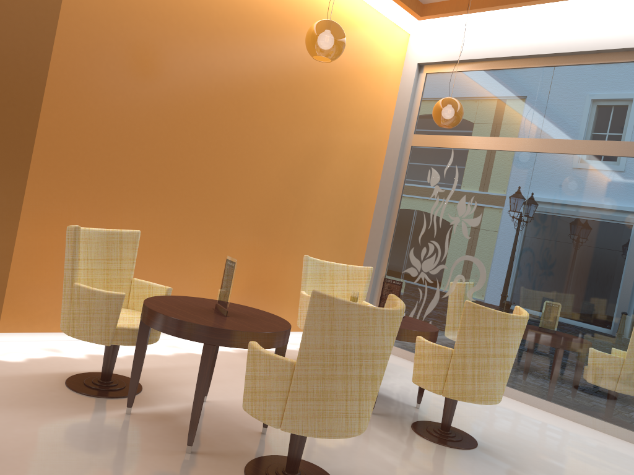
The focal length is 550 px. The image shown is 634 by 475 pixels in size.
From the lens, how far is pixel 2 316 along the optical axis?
3.93 metres

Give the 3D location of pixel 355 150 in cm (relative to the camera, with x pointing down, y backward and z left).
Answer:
(-102, -641, -45)

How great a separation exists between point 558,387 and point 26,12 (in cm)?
541

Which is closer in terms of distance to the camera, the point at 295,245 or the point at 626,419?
the point at 626,419

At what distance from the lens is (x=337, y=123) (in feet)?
20.1

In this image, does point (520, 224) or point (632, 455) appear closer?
point (632, 455)

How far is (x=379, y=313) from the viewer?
97.9 inches

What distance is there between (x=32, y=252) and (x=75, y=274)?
95 centimetres

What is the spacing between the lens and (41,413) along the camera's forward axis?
9.79 feet

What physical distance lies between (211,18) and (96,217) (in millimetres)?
1982

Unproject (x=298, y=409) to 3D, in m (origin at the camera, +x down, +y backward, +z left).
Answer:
(0.78, -2.47, 0.08)

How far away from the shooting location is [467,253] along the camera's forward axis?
6013 mm

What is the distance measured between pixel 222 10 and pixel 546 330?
4.26 meters

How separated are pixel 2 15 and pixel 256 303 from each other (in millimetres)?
3302

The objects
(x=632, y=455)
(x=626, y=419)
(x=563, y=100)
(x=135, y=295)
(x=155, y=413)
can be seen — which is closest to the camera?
(x=155, y=413)

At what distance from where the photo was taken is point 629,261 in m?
4.94

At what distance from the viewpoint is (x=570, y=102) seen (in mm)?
5472

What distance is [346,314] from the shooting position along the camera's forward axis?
7.92 feet

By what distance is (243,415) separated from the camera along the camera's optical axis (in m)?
3.56

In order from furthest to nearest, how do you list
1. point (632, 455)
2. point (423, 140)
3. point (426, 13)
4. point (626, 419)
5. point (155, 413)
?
point (423, 140) → point (426, 13) → point (626, 419) → point (632, 455) → point (155, 413)

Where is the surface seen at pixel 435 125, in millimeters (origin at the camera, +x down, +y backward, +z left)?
(-1329, -6496, -1403)

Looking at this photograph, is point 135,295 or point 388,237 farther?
point 388,237

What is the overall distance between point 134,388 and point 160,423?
25 centimetres
